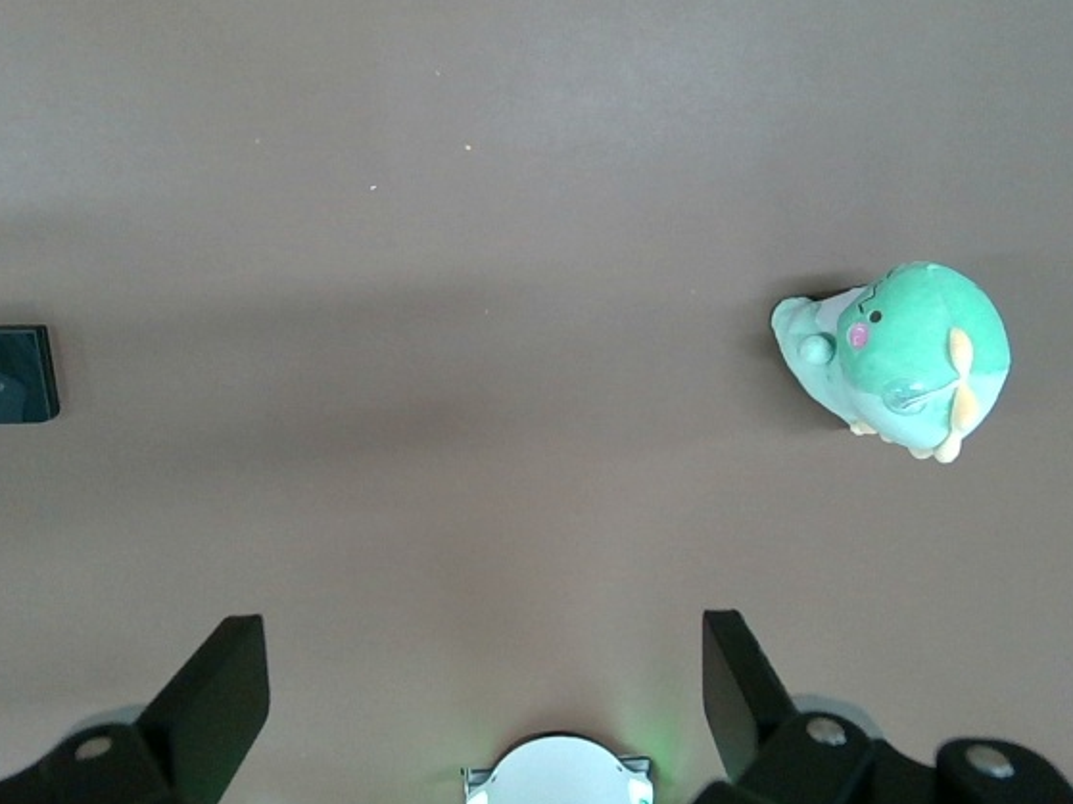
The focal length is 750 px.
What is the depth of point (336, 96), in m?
0.584
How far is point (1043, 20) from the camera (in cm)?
57.4
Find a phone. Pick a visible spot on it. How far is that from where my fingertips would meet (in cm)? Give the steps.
Where the fingertips would meet: at (485, 626), depth ~ 16.4 cm
Phone: at (4, 373), depth ~ 61.9 cm
Ahead = object depth - fingertip depth = 61.9 - 16.4 = 45.5 cm
Right of the fingertips ~ -43.5 cm
Down from the fingertips ~ -4.5 cm
Distance = sqrt(ahead**2 + right**2 + down**2) = sqrt(45.5**2 + (-43.5)**2 + (-4.5)**2) = 63.1 cm
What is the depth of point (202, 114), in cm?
58.5
